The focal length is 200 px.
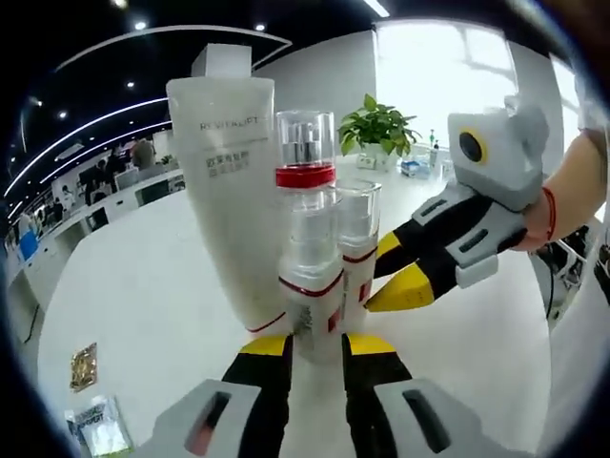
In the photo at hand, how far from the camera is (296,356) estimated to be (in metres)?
0.138

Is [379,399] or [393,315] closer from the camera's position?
[379,399]

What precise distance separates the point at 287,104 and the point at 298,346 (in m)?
2.904

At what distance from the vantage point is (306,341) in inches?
4.53

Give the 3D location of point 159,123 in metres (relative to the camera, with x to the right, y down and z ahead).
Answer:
(-3.100, -2.349, 2.619)

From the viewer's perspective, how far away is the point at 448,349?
0.409ft

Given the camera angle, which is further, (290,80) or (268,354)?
(290,80)

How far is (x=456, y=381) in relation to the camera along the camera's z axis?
97 mm

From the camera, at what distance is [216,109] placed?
7.2cm

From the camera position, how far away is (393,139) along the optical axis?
79.3cm

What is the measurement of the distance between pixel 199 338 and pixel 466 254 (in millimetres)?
221

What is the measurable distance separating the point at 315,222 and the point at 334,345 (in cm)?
9.0

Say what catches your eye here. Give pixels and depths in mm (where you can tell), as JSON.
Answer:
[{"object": "white table", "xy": [124, 286]}, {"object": "big white tube", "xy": [229, 210], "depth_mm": 91}, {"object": "red band", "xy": [306, 176]}, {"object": "potted plant", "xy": [376, 124], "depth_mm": 788}]

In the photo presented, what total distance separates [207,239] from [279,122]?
78 millimetres

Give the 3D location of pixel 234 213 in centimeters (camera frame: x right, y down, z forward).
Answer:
(-3.9, -1.3, 9.3)

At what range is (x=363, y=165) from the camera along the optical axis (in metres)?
0.885

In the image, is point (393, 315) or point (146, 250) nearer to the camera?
point (393, 315)

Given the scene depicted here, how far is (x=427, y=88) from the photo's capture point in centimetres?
136.7
